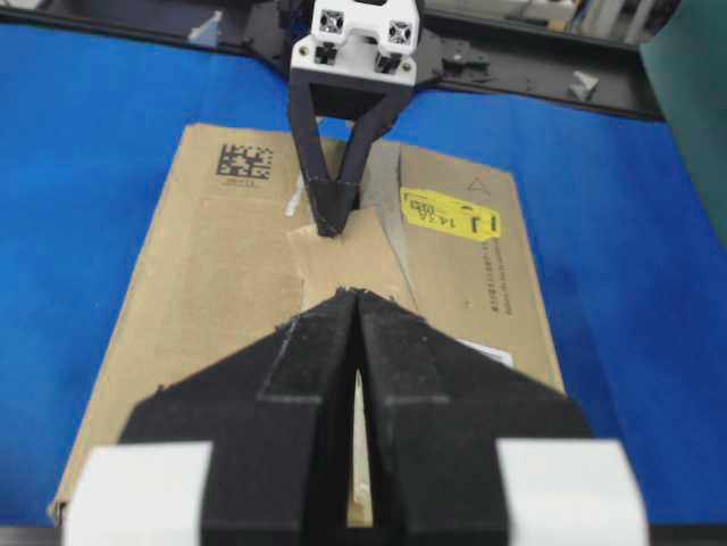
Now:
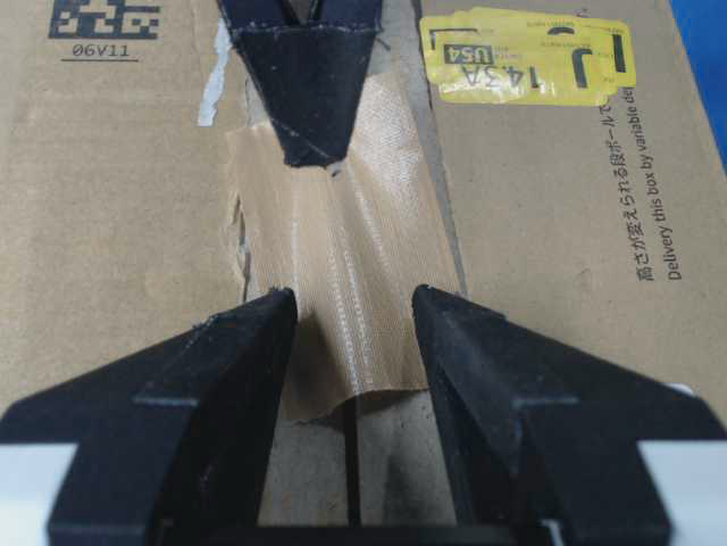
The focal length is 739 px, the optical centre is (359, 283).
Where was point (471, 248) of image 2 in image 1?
[413, 283]
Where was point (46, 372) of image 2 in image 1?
[208, 298]
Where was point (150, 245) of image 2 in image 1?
[260, 258]
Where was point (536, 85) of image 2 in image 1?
[453, 226]
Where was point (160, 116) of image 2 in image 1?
[268, 209]
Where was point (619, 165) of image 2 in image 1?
[488, 266]
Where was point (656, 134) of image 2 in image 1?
[508, 257]
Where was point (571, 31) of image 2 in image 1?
[471, 209]
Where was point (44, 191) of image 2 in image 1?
[210, 230]
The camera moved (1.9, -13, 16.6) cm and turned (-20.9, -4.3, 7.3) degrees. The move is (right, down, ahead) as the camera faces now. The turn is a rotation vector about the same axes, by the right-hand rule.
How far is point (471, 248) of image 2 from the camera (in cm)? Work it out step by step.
In image 1: (413, 283)
Lens distortion: small
With the camera's turn undone = (413, 283) rotated by (20.9, 4.3, -7.3) degrees = (457, -11)
Disparity in y = -11 - 248 = -259 px
Pixels from centre = -11 - 283 = -294 px
Depth = (focal length · move down - pixels from centre · move ahead) / disparity = (739 · (-13) - (-294) · 16.6) / (-259) = (-9607 - (-4880.4)) / (-259) = -4726.6 / (-259) = 18.2 cm
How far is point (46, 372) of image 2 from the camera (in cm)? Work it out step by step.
In image 1: (208, 298)
Lens distortion: small
With the camera's turn undone = (208, 298) rotated by (20.9, 4.3, -7.3) degrees = (244, 37)
Disparity in y = 37 - 372 = -335 px
Pixels from centre = 37 - 283 = -246 px
Depth = (focal length · move down - pixels from centre · move ahead) / disparity = (739 · (-13) - (-246) · 16.6) / (-335) = (-9607 - (-4083.6)) / (-335) = -5523.4 / (-335) = 16.5 cm
